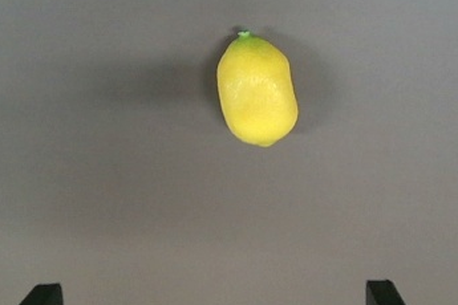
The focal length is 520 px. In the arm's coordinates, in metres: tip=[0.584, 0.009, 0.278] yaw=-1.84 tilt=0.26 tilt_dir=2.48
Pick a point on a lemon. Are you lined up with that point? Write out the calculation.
Lemon: pixel (254, 72)
Going straight down, the gripper lands at: (263, 72)
Error right in the image ≈ -0.007 m
Error up in the image ≈ 0.000 m
Image right, in the arm's axes = (cos(yaw), sin(yaw)) = (cos(-1.84), sin(-1.84)) = (-0.266, -0.964)
Image up, in the arm's axes = (-sin(yaw), cos(yaw)) = (0.964, -0.266)
Move = error right * image right + error up * image up = -0.007 * (-0.266, -0.964) + 0.000 * (0.964, -0.266) = (0.002, 0.007) m
New position = tip + move = (0.584, 0.009) + (0.002, 0.007) = (0.586, 0.016) m
Length of the move = sqrt(0.002^2 + 0.007^2) = 0.007 m
Lined up (within 0.02 m)? 0.007 < 0.02, so yes
